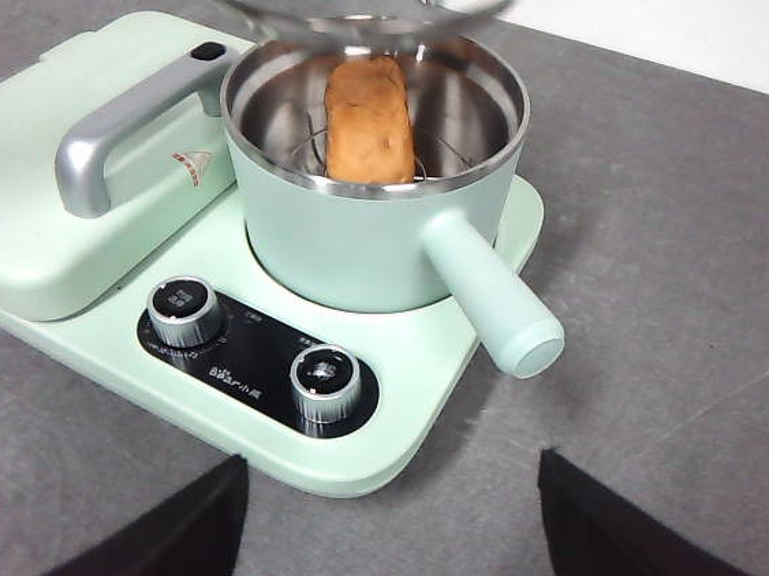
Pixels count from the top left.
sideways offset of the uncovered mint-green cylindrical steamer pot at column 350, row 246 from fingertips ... left 2cm
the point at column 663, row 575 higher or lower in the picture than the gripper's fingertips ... lower
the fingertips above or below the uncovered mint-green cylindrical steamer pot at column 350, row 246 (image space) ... below
